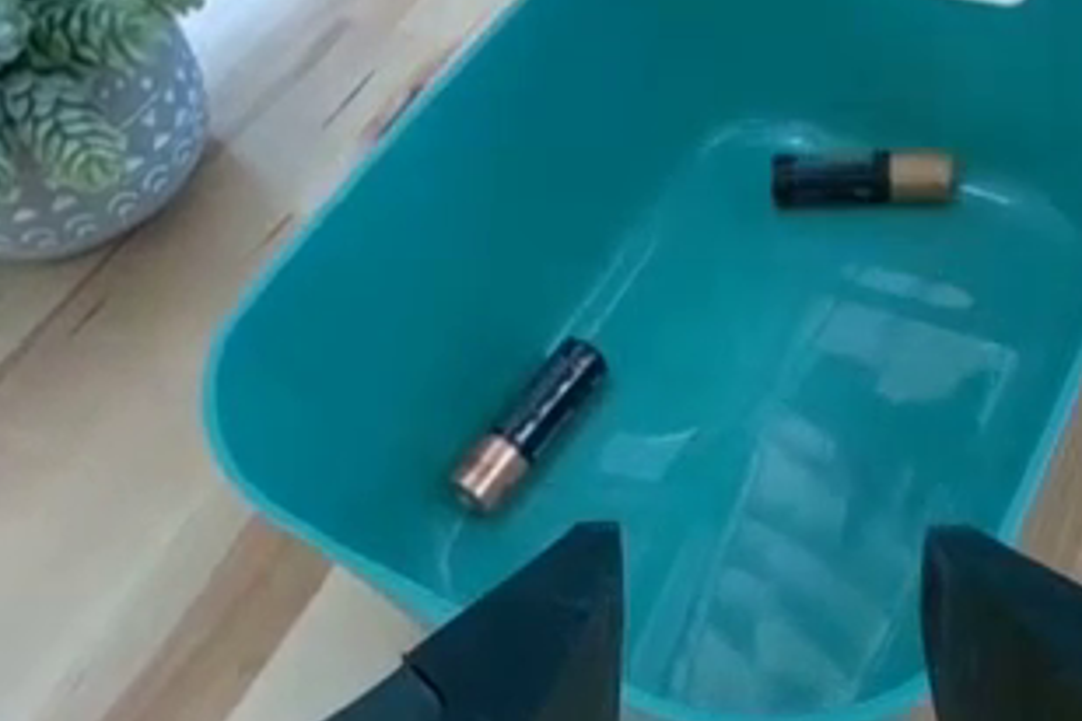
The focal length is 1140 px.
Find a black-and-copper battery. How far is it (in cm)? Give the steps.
Pixel: (498, 460)
Edges: (463, 503), (593, 351)
Apparent span = sqrt((593 - 463)^2 + (503 - 351)^2) = 200 px
Physical span: about 4.9 cm
Distance from the camera = focal length * physical span / apparent span = 1140 * 4.9 / 200 = 27.9 cm
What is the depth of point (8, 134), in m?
0.274
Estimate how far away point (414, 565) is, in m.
0.257
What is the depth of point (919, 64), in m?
0.299
